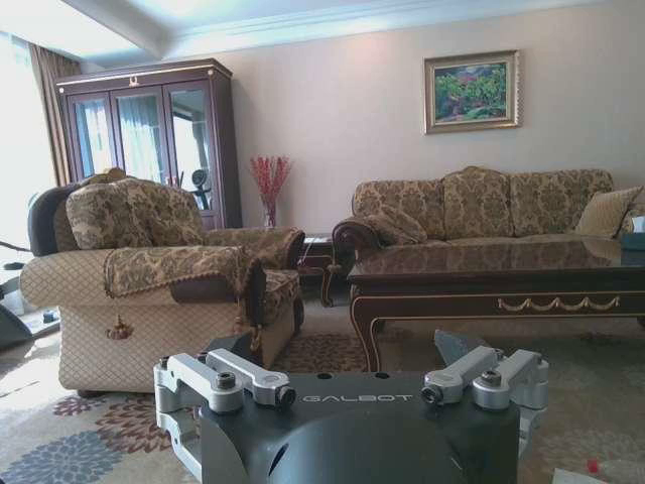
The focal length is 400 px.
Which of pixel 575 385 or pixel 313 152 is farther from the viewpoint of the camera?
pixel 313 152

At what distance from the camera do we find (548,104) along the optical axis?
3.361 meters

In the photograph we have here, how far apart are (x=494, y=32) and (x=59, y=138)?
13.155 ft

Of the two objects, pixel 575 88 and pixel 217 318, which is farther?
pixel 575 88

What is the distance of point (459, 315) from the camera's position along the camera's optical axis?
1.657m

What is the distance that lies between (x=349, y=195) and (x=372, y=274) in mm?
2145

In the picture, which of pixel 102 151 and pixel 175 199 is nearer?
pixel 175 199

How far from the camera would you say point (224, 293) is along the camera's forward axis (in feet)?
4.788

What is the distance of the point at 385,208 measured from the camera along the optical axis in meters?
2.963

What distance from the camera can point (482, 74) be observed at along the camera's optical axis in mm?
3409

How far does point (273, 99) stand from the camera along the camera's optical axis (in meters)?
3.729

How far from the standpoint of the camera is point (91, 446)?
4.656 ft

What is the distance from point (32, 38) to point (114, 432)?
3521mm

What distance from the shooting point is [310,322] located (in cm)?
271.1

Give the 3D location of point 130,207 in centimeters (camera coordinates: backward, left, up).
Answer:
(-183.0, 89.9, 18.8)

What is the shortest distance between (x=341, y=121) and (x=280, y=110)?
586 millimetres

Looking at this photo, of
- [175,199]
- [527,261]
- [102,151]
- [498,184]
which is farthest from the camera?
[102,151]

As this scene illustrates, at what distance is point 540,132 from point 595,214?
35.66 inches

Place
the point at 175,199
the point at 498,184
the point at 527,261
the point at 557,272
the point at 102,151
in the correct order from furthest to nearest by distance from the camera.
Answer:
1. the point at 102,151
2. the point at 498,184
3. the point at 175,199
4. the point at 527,261
5. the point at 557,272

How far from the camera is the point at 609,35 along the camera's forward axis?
3228 mm

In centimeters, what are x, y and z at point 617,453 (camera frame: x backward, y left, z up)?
(-122.5, -90.8, -63.8)

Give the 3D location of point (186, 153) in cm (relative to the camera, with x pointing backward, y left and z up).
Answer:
(-355.0, 123.4, 84.3)

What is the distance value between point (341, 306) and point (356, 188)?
1078mm
